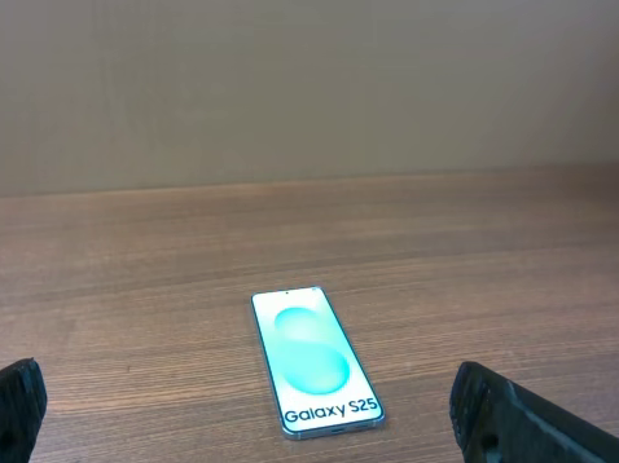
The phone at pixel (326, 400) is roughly 0.069 metres across.
